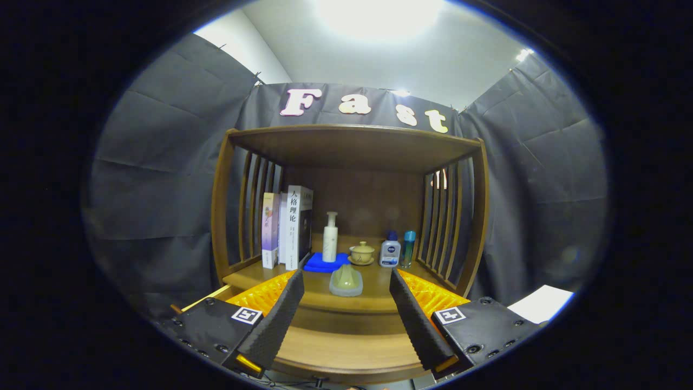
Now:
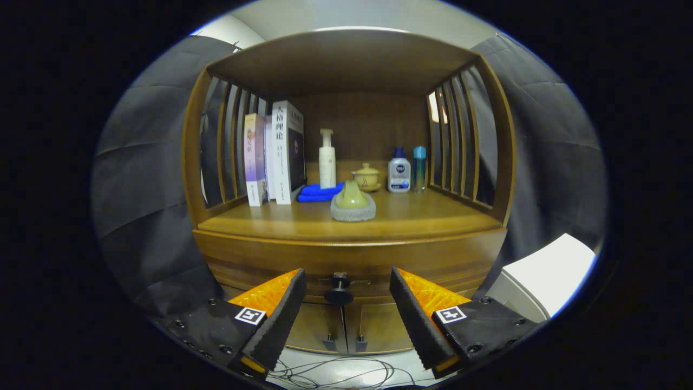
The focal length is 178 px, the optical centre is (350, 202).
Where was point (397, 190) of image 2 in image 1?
[387, 265]
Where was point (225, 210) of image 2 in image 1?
[242, 268]
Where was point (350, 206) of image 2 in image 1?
[343, 287]
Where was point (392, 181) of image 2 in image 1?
[383, 258]
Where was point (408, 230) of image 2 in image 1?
[381, 309]
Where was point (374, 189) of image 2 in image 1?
[367, 263]
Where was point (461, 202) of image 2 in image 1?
[436, 280]
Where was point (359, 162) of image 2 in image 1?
[358, 238]
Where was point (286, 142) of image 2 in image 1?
[298, 223]
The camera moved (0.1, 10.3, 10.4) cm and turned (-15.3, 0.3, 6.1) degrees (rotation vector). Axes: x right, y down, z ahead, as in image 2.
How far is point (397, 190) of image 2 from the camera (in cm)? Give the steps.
Same point in image 1: (387, 265)
Lens distortion: too large to triangulate
Depth by eye ≈ 46.7 cm
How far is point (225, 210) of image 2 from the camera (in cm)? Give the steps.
Same point in image 1: (242, 268)
Lens distortion: too large to triangulate
Depth by eye ≈ 31.5 cm
